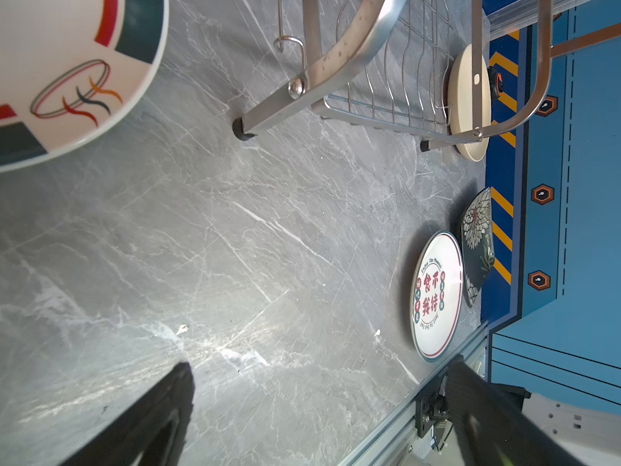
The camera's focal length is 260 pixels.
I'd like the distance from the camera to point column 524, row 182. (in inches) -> Roughly 24.9 inches.
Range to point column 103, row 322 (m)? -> Roughly 0.158 meters.
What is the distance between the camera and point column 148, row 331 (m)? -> Roughly 0.173 meters.
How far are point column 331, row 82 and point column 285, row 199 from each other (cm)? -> Roughly 12.4 centimeters.
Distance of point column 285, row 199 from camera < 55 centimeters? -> Yes.
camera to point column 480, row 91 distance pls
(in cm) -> Roughly 33.1 centimeters.
